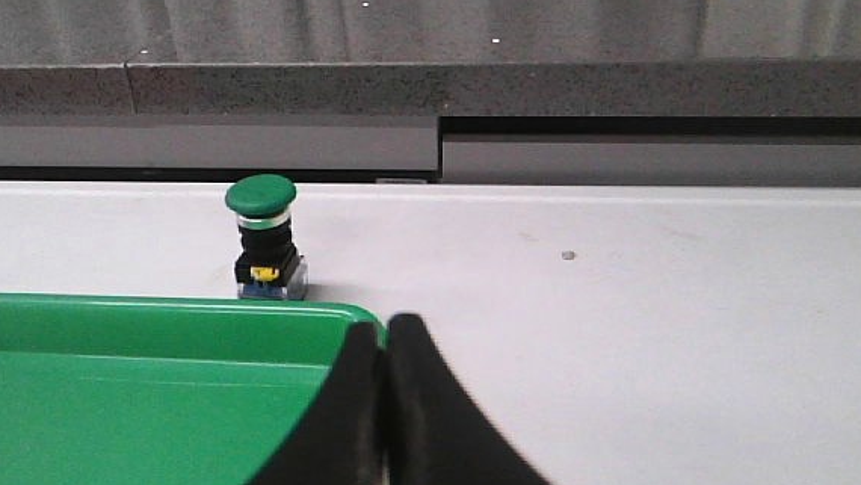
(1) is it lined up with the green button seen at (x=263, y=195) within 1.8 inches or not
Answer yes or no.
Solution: No
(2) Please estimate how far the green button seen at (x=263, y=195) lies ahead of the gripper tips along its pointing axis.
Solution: 10.5 inches
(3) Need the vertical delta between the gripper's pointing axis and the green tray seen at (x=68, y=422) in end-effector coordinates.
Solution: 6.5 inches down
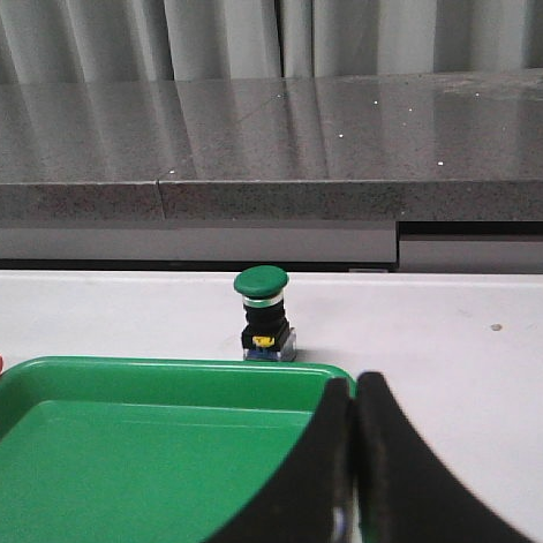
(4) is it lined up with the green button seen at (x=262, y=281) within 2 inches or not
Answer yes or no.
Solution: No
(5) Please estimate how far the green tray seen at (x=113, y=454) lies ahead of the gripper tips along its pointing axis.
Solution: 7.6 inches
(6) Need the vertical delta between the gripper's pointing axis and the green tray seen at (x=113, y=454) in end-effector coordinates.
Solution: 6.5 inches down
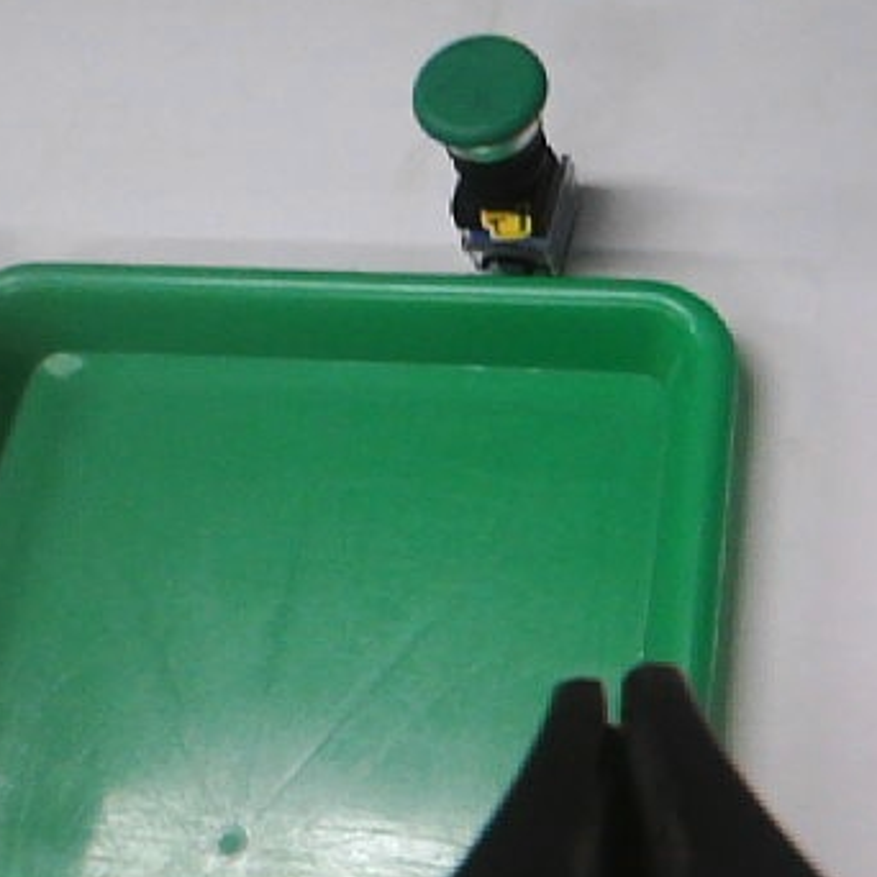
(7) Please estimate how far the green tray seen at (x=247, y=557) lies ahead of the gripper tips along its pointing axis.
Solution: 9.5 inches
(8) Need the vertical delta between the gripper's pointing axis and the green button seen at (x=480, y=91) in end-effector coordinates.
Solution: 1.4 inches up
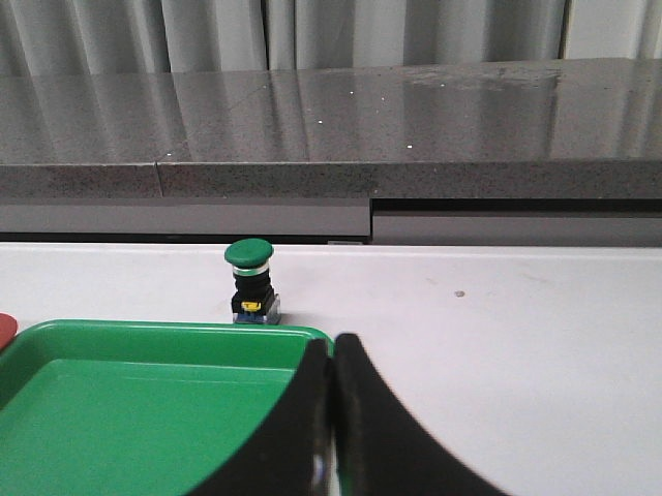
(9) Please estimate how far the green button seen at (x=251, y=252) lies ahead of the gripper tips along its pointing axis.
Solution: 10.5 inches
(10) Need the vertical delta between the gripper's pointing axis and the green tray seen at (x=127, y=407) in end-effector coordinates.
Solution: 6.5 inches down
